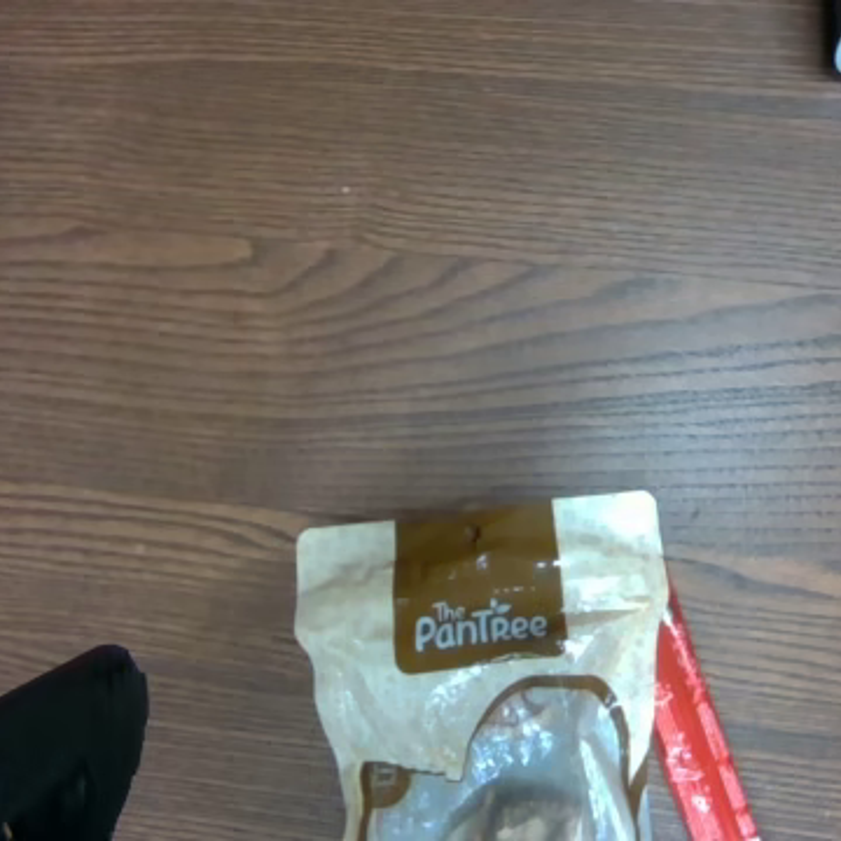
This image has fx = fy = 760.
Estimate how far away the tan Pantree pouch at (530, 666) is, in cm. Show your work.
Actual span ≈ 14.2 cm
Edge pixels: (314, 666), (652, 666)
Span in the image = 652 − 314 = 338 px
Depth = focal length × actual span ÷ span in the image = 760 × 14.2 ÷ 338 = 31.9 cm
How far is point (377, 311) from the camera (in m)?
0.347
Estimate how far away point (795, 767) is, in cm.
32.3
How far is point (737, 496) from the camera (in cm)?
33.4
